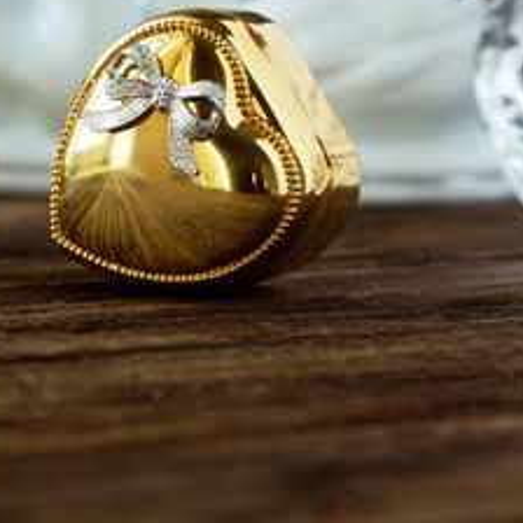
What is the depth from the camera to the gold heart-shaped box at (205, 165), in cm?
51.2
